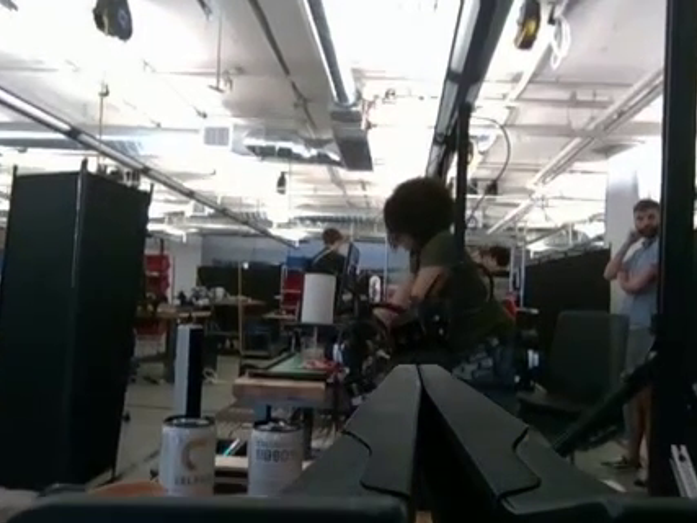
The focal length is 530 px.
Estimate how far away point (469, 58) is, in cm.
248.0
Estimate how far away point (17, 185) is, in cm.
288.6
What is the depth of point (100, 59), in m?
4.079
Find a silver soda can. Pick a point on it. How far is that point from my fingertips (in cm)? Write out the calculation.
Where the fingertips would meet: at (424, 391), depth ≈ 11.0 cm
Silver soda can: at (188, 432), depth ≈ 54.5 cm
Ahead = object depth − fingertip depth = 54.5 − 11.0 = 43.5 cm
Right of the fingertips ≈ -20.3 cm
Down from the fingertips ≈ 11.9 cm
Total distance = √(ahead² + right² + down²) = √(43.5² + (-20.3)² + 11.9²) = 49.5 cm
